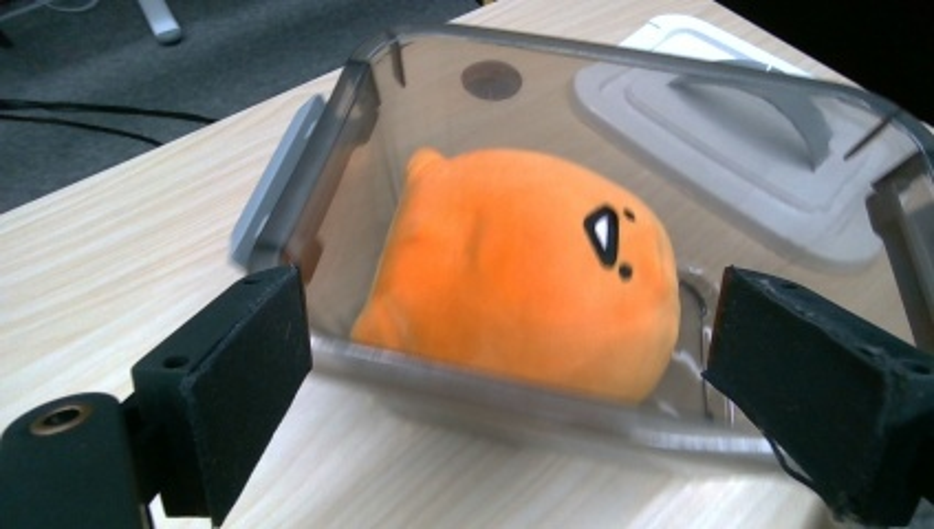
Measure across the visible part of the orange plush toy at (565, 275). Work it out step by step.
True span ≈ 12.2 cm
Edges: (390, 233), (677, 303)
Apparent span = √((677 − 390)² + (303 − 233)²) = 295 px
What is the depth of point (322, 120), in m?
0.184
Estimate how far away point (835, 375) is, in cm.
7.0
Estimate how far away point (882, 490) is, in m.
0.064
